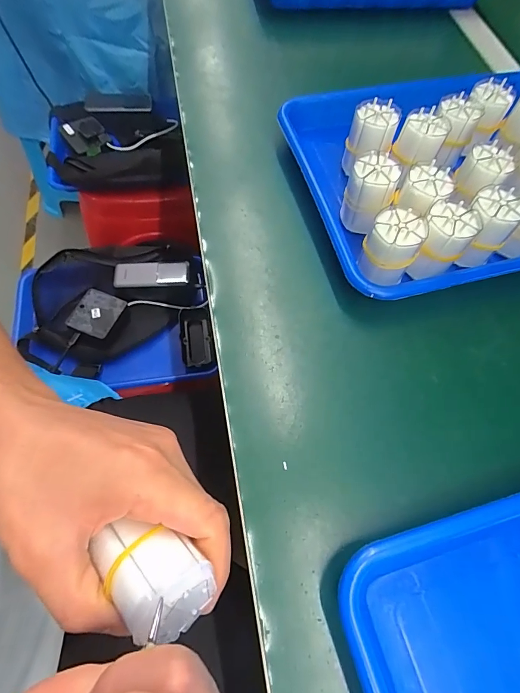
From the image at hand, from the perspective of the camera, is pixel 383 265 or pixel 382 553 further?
pixel 383 265

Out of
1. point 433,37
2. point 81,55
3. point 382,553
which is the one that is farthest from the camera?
point 81,55

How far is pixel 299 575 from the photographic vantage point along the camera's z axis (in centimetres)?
22.9

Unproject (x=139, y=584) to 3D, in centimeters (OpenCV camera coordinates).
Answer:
(-4.9, 9.6, 15.3)

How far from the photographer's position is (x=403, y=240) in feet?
0.89

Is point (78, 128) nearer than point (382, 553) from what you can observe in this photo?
No

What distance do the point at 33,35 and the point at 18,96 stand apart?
0.17 meters

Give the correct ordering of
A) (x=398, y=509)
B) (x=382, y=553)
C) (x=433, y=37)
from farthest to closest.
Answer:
(x=433, y=37), (x=398, y=509), (x=382, y=553)

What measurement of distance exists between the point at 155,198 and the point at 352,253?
0.53 metres

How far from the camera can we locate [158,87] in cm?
87.6

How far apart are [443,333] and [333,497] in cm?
15.9

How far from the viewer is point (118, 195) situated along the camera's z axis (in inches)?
28.01

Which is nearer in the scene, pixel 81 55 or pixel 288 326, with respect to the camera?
pixel 288 326

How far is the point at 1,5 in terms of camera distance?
81.6 cm

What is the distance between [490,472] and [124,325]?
0.55 m

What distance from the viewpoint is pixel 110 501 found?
16.1cm

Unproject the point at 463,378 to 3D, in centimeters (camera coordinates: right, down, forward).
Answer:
(15.7, 2.5, 29.3)

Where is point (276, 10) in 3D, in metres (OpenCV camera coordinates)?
(0.023, -0.459, 0.519)

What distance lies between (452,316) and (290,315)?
133 millimetres

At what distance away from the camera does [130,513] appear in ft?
0.54

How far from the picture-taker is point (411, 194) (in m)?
0.30

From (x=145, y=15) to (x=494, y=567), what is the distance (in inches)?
42.57

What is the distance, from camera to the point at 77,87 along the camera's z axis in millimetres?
894
